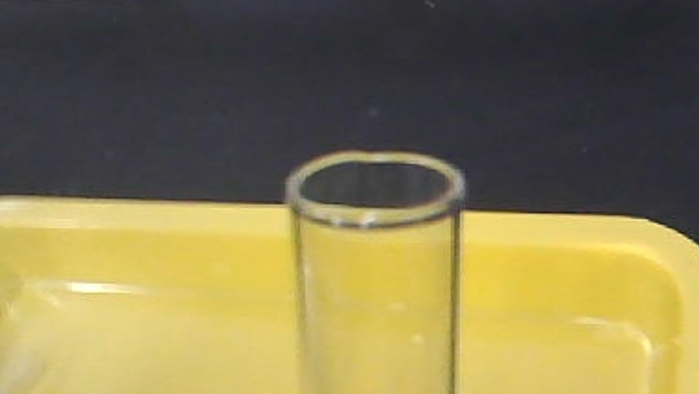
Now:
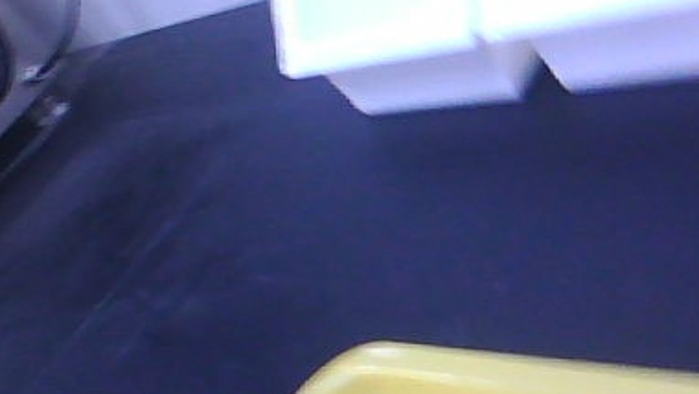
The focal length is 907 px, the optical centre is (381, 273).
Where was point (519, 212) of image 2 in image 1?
[134, 92]
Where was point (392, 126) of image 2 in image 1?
[2, 7]
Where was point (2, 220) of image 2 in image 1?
out of view
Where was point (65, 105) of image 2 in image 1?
out of view
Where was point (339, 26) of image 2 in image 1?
out of view
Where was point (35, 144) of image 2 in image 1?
out of view
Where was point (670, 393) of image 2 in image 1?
[251, 222]
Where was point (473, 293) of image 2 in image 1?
[90, 162]
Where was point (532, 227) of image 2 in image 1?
[145, 104]
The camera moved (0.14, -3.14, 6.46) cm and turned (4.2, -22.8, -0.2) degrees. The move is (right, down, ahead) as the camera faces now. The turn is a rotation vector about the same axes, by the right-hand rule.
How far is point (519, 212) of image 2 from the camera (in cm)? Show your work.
Same point in image 1: (134, 92)
Lens distortion: small
With the camera's turn undone = (134, 92) rotated by (-4.2, 22.8, 0.2) degrees = (503, 165)
Shift in y = 165 − 212 = -47 px
Pixels from centre = 165 − 273 = -108 px
Depth = (focal length × move down − pixels from centre × move ahead) / shift = (907 × (-3.14) − (-108) × 6.46) / (-47) = (-2847.98 − (-697.68)) / (-47) = -2150.3 / (-47) = 45.8 cm
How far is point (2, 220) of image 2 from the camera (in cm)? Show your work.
Same point in image 1: out of view, so can't triangulate
Estimated depth ≈ 88.3 cm
